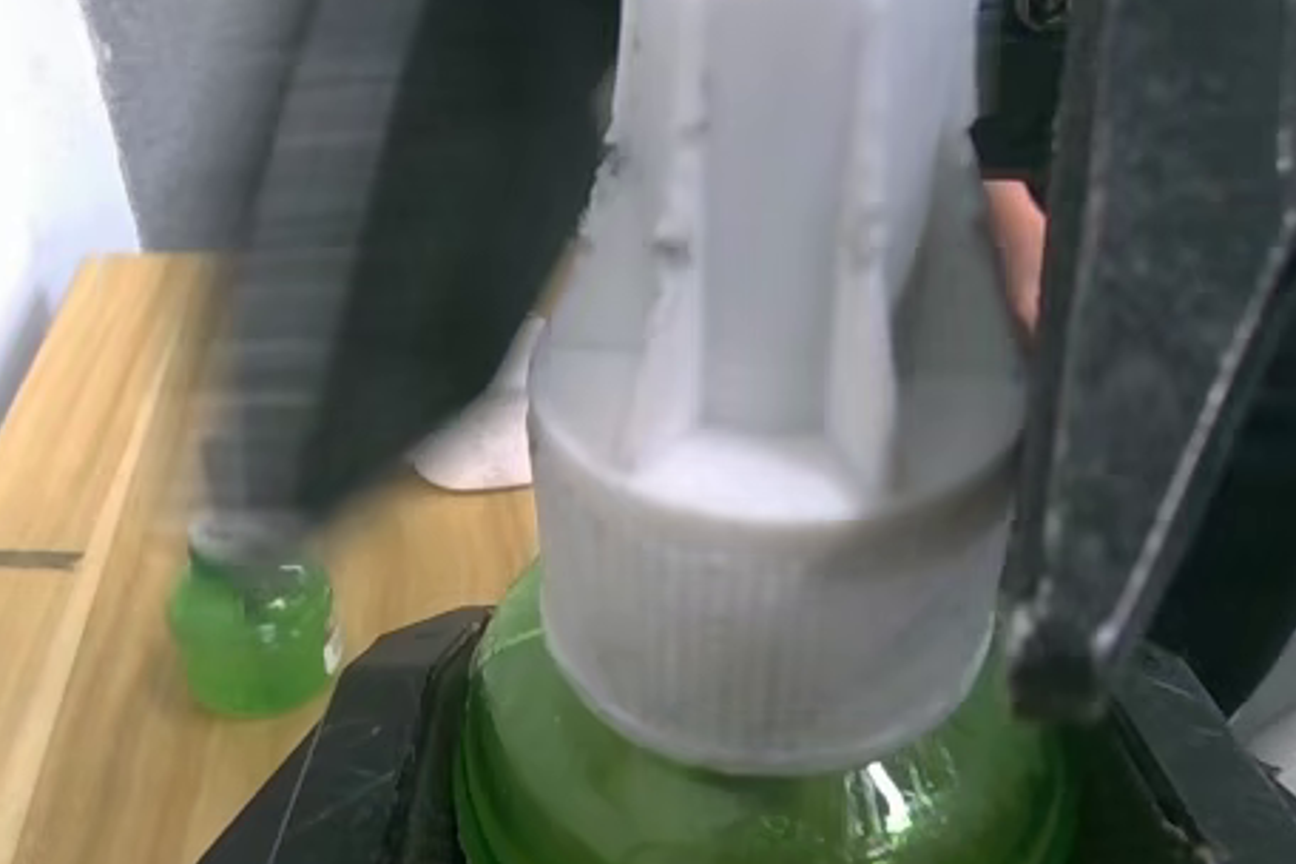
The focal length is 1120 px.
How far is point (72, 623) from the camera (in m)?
0.314
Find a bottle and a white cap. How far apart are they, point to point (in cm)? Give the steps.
Bottle: pixel (765, 828), depth ≈ 6.2 cm
White cap: pixel (777, 379), depth ≈ 5.3 cm
Difference across the image ≈ 2.3 cm
Depth difference = 6.2 − 5.3 = 0.9 cm
Distance = √(difference across the image² + depth difference²) = √(2.3² + 0.9²) = 2.5 cm
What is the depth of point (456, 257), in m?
0.069
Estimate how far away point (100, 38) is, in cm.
58.2
